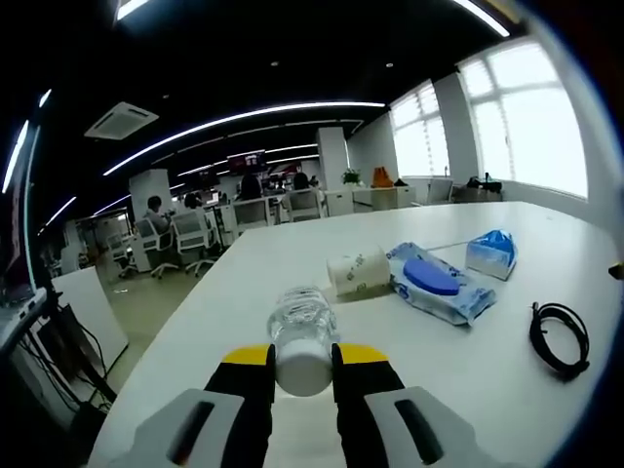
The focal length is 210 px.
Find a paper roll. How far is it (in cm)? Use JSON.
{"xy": [365, 270], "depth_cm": 29.5}
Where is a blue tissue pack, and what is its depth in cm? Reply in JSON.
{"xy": [460, 307], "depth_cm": 19.8}
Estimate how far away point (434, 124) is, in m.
2.955
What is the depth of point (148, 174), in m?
4.094
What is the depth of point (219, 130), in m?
4.337
